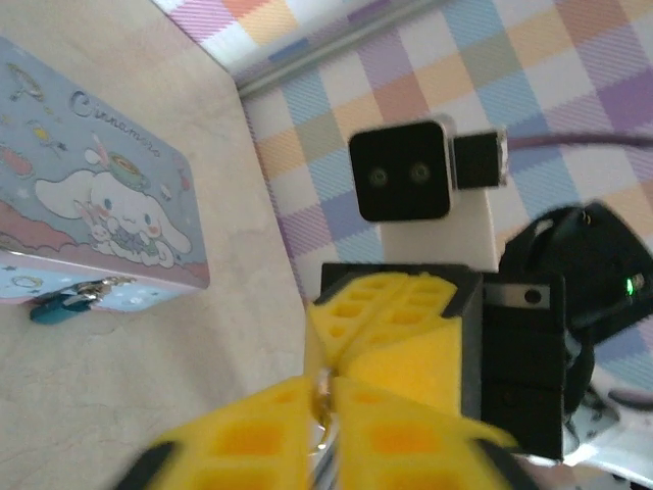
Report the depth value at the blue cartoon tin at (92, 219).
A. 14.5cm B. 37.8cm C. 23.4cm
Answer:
C.
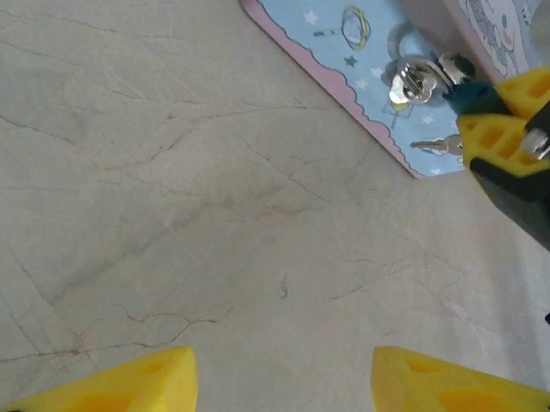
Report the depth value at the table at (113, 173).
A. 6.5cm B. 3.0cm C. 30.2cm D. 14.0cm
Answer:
D.
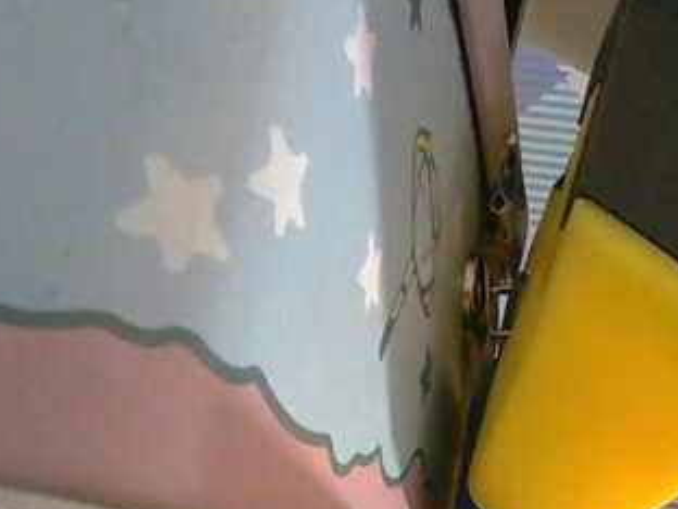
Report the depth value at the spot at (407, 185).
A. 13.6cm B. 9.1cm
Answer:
B.
